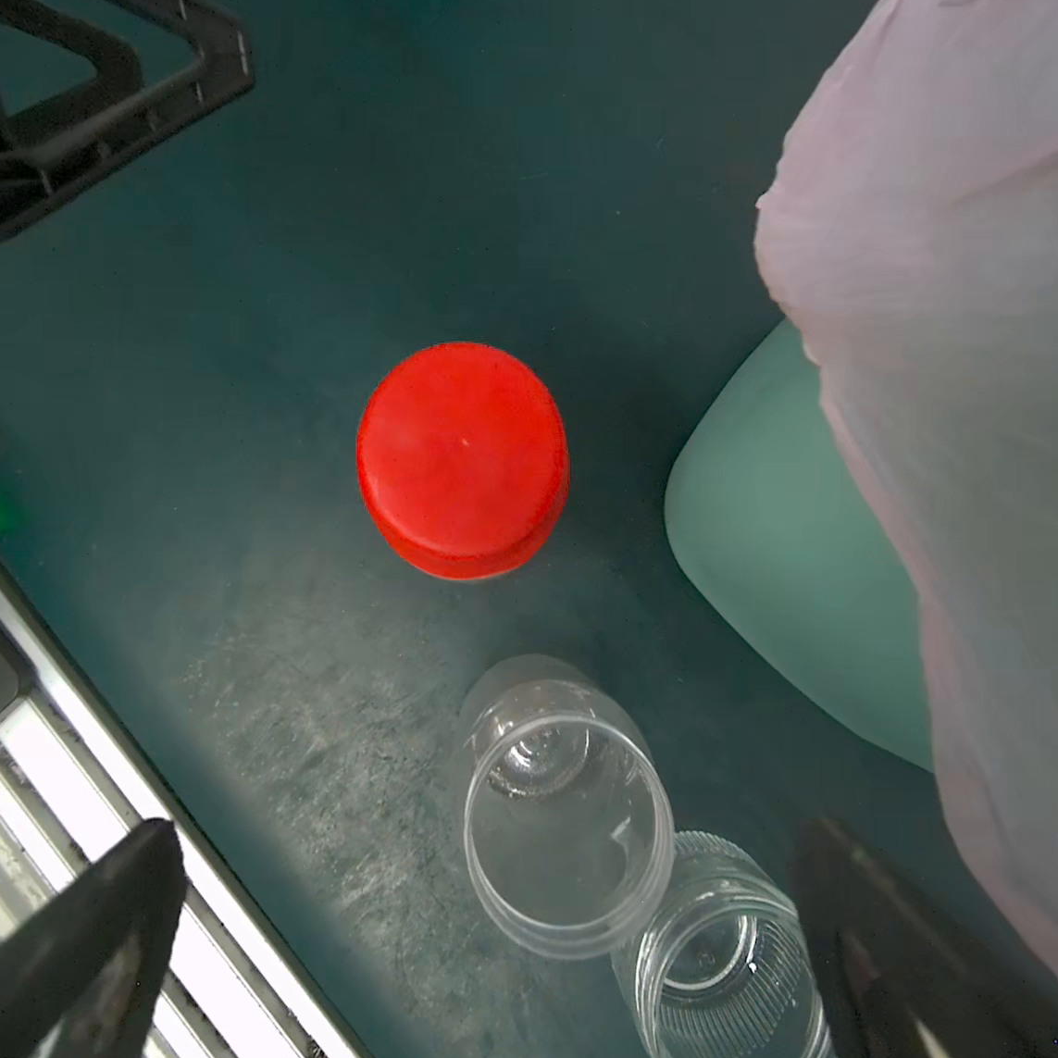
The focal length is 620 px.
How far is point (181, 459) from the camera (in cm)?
32.5
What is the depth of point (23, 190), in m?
0.14
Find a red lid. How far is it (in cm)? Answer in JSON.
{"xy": [465, 459], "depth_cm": 19.2}
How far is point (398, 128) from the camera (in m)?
0.35
